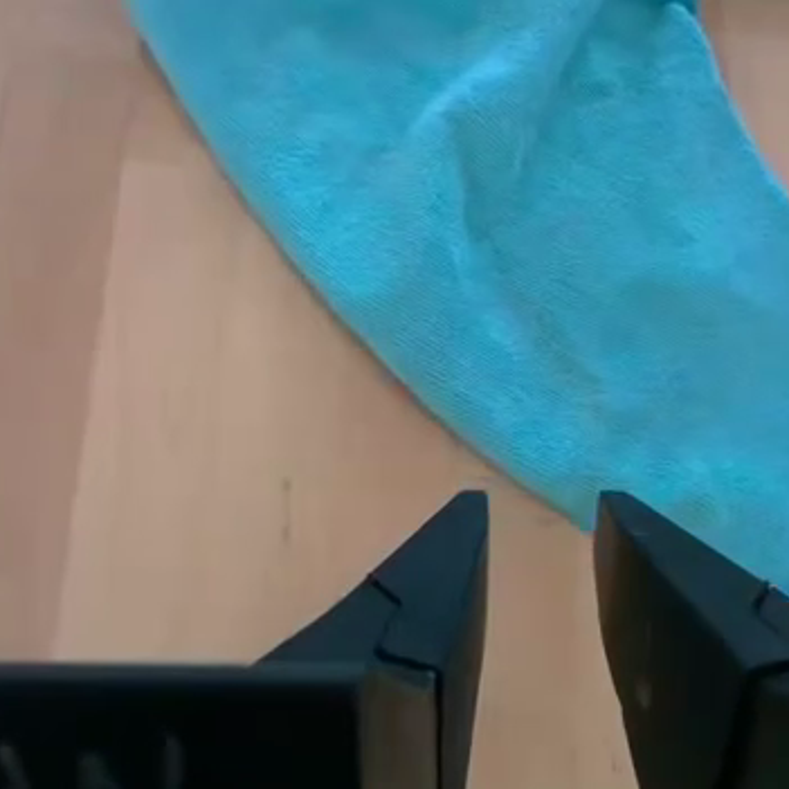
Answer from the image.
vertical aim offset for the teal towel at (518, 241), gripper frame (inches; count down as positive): -0.5
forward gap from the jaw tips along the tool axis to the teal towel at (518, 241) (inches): 9.1
